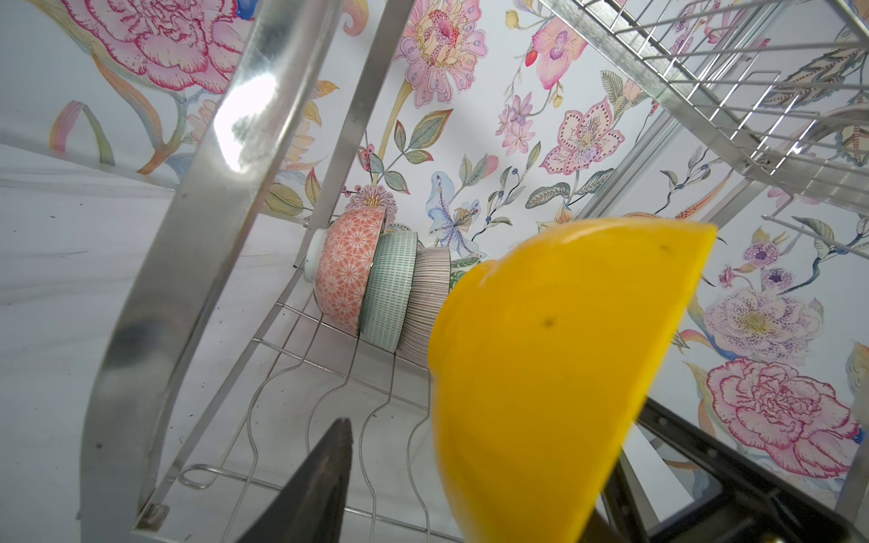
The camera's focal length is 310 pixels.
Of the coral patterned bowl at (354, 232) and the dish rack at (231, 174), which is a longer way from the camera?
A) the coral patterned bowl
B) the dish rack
A) the coral patterned bowl
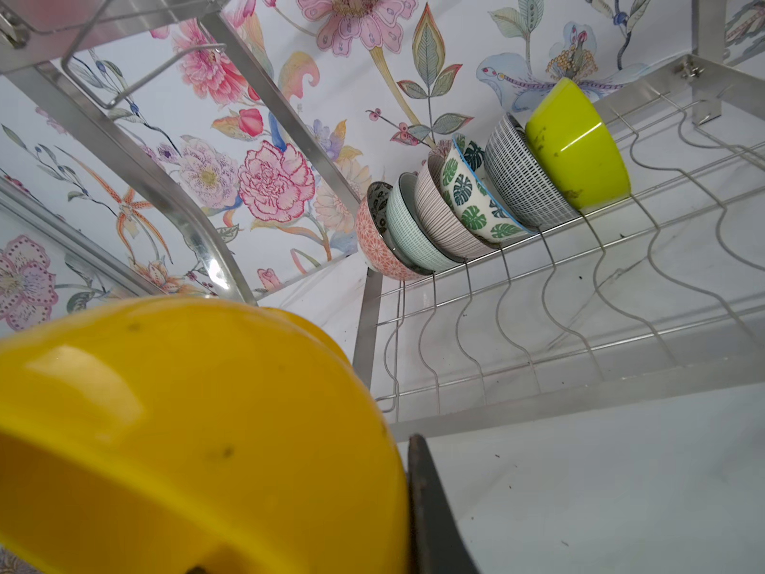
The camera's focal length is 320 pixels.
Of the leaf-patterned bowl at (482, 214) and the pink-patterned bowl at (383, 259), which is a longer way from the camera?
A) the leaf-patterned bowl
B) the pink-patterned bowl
B) the pink-patterned bowl
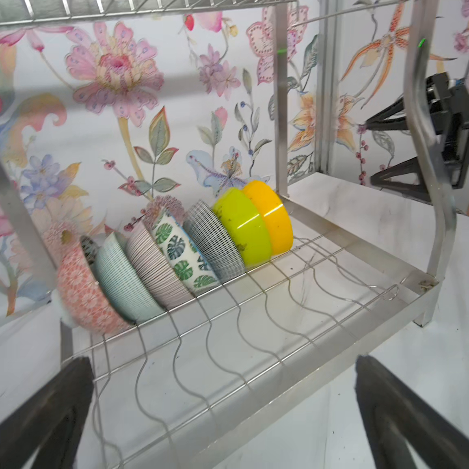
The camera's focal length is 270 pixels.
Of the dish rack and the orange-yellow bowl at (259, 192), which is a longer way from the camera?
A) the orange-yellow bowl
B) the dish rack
A) the orange-yellow bowl
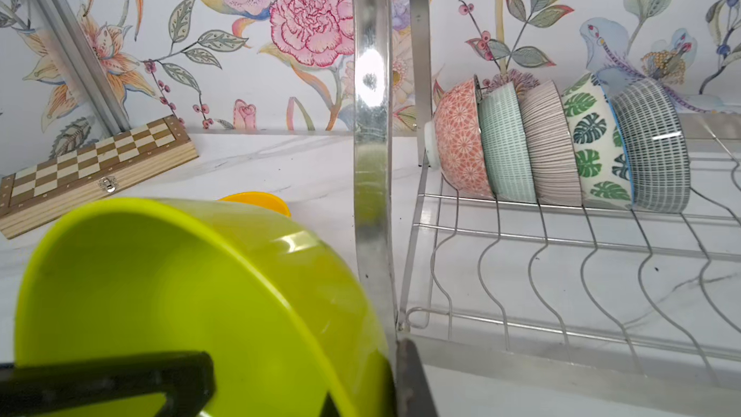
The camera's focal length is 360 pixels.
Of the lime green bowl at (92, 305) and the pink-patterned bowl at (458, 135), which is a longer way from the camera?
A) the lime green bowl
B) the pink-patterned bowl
B) the pink-patterned bowl
